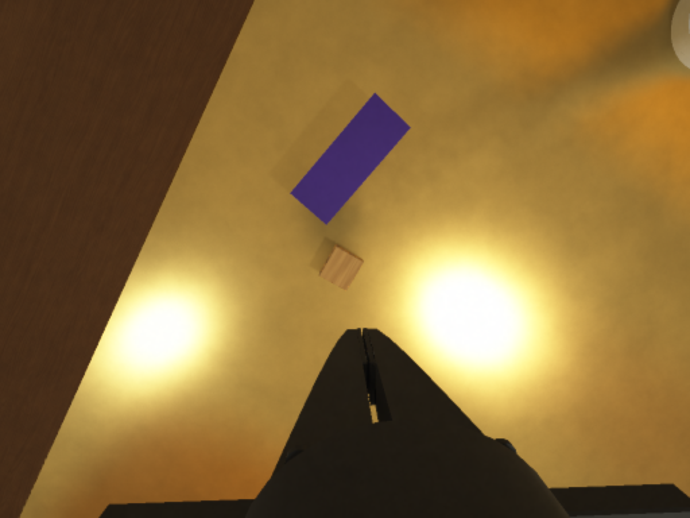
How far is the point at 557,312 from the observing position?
0.390 m

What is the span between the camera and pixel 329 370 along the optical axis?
0.361ft

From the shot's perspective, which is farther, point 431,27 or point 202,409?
point 202,409

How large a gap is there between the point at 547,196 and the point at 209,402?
17.28 inches

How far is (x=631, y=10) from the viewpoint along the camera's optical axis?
1.099 feet

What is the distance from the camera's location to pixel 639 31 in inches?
13.35

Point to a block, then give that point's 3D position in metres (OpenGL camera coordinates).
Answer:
[341, 267], at (-0.003, -0.009, -0.347)

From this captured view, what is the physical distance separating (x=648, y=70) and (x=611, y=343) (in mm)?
298

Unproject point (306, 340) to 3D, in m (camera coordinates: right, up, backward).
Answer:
(-0.043, -0.091, -0.378)

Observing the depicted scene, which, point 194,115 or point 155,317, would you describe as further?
point 194,115

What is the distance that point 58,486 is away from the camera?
1.289 feet

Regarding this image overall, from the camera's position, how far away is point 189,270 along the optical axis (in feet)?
1.168

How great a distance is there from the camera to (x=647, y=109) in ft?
1.161

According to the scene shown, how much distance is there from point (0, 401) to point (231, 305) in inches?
64.45

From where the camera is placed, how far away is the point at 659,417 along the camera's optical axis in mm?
425

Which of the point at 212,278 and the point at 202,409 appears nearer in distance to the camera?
the point at 212,278

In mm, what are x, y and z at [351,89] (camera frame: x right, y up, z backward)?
(6, 167, -333)

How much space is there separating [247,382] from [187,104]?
44.18 inches
